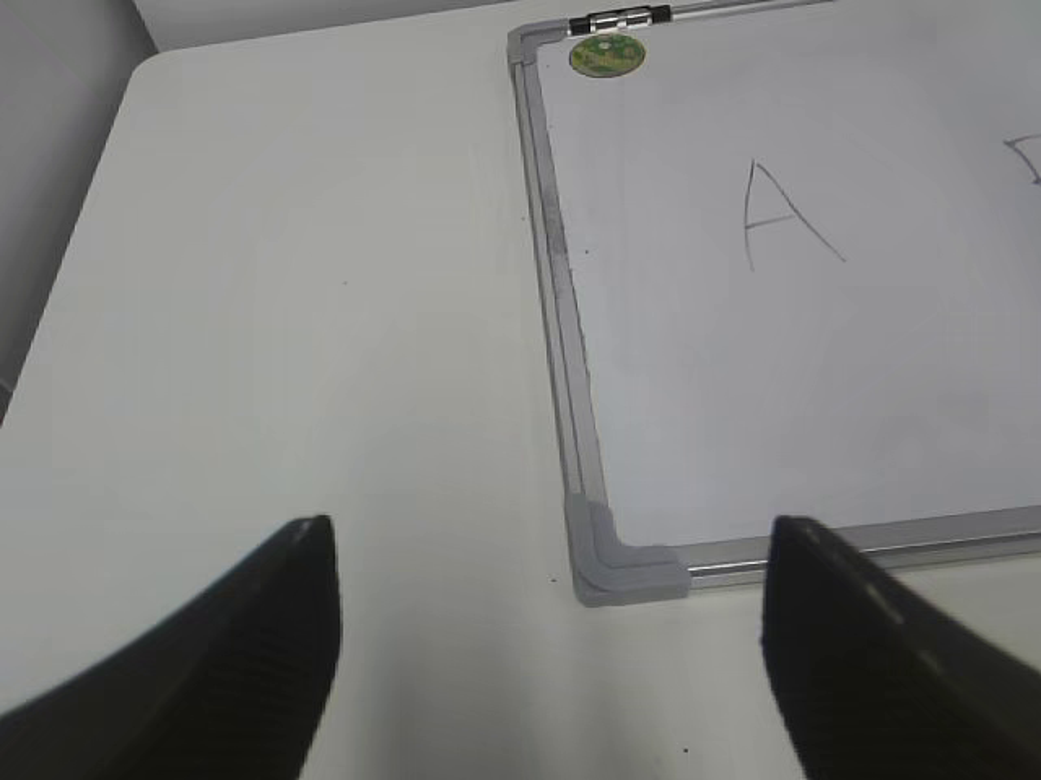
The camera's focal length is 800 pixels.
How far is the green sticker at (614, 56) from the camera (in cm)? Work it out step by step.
True size ≈ 5.2 cm
Edges: (571, 56), (644, 56)
Size in the image = 644 - 571 = 73 px
Distance = focal length × true size / size in the image = 800 × 5.2 / 73 = 57.0 cm
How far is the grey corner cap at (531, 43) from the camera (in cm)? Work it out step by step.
True size ≈ 4.2 cm
Edges: (507, 47), (563, 38)
Size in the image = √((563 - 507)² + (47 - 38)²) = 57 px
Distance = focal length × true size / size in the image = 800 × 4.2 / 57 = 58.9 cm
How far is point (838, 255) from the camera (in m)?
0.436
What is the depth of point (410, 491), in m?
0.383
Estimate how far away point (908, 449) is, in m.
0.361
